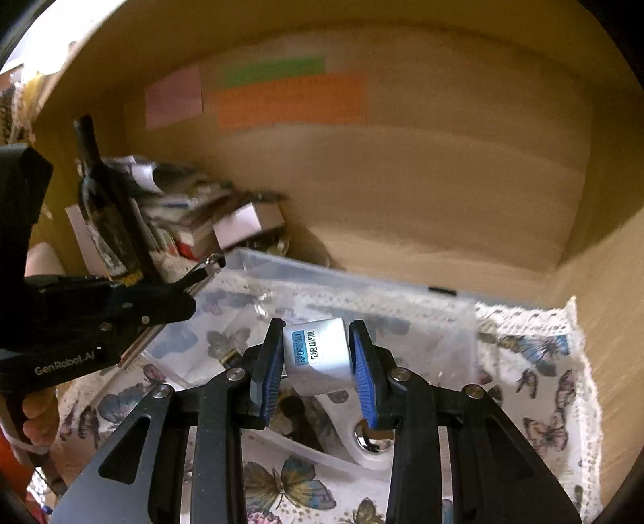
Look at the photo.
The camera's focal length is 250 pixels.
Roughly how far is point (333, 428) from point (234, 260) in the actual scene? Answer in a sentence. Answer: The real-world distance between point (333, 428) and point (234, 260) is approximately 0.200 m.
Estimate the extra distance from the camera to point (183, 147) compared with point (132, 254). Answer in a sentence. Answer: Seen from the camera, point (183, 147) lies further off than point (132, 254) by about 0.070 m.
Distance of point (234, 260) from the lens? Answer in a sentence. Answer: The distance from the camera to point (234, 260) comes out to 0.269 m.
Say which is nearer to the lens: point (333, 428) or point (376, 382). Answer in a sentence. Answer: In this photo, of point (333, 428) and point (376, 382), the one closer to the camera is point (376, 382).
